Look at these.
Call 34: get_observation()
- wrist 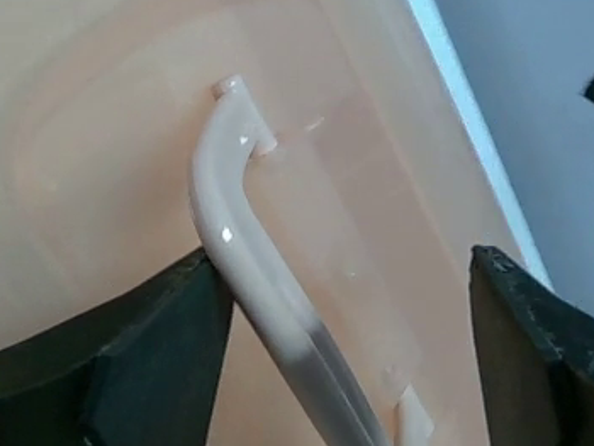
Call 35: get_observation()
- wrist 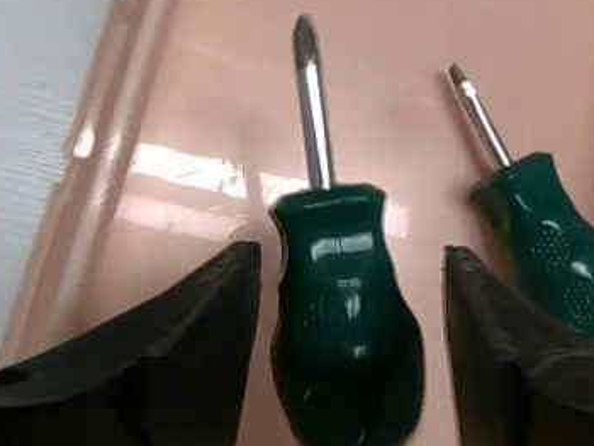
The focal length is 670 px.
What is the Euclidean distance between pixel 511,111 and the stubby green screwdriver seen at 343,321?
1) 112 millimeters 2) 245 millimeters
1) 112 millimeters
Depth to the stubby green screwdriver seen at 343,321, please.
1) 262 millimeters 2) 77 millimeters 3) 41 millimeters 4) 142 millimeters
4) 142 millimeters
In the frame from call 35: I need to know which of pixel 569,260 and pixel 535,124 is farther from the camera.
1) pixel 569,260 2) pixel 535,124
2) pixel 535,124
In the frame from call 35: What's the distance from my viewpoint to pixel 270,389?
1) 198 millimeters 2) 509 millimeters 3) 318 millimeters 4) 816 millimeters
1) 198 millimeters
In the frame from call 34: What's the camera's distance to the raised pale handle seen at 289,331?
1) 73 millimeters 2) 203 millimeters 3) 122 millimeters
3) 122 millimeters
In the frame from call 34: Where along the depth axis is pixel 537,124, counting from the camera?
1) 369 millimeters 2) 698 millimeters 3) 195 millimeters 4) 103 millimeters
2) 698 millimeters
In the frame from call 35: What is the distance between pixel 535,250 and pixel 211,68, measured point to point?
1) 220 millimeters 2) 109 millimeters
2) 109 millimeters
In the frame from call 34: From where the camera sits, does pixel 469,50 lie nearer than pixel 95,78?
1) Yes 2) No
2) No
